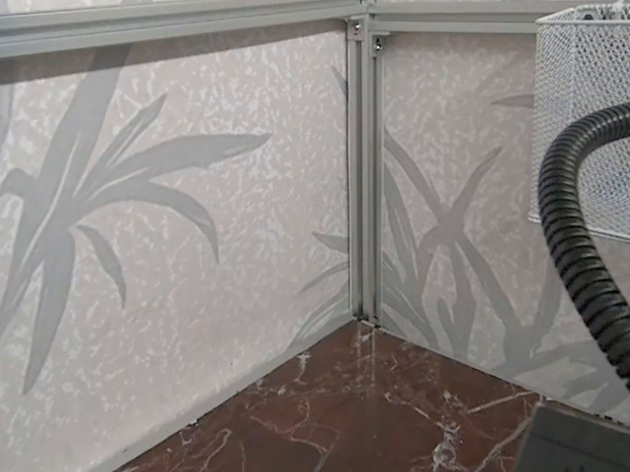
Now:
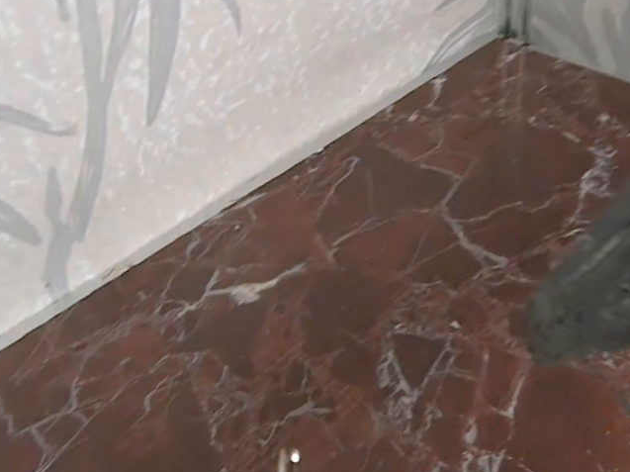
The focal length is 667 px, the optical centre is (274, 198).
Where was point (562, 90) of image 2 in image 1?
[410, 369]
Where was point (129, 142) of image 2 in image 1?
[1, 412]
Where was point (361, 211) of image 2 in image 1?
out of view
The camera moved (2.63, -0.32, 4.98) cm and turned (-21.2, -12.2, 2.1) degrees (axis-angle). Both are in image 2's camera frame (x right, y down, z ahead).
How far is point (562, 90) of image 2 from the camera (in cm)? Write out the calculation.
In image 1: (410, 369)
Lens distortion: small, but non-square pixels can throw off triangulation
Depth ≈ 67.7 cm
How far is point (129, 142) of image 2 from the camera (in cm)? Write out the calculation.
In image 1: (1, 412)
Lens distortion: small, but non-square pixels can throw off triangulation
Depth ≈ 59.6 cm
